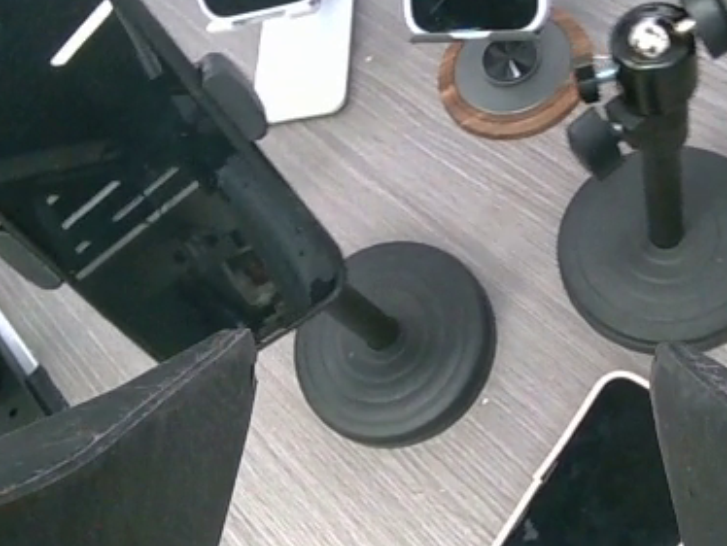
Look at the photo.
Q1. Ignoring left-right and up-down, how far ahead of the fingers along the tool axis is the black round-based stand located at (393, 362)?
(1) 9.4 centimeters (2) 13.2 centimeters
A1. (2)

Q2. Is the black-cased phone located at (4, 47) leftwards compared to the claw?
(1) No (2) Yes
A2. (2)

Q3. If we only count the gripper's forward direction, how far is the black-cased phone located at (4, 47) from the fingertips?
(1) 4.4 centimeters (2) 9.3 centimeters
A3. (2)

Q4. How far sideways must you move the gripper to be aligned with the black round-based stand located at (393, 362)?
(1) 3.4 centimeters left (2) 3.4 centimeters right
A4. (1)

